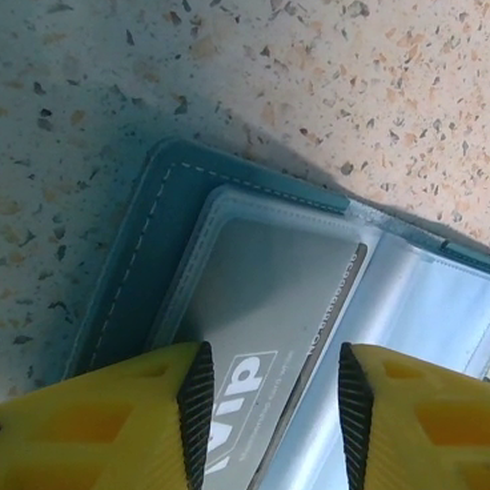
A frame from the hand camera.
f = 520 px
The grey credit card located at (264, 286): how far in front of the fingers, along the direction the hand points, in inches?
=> 0.9 inches
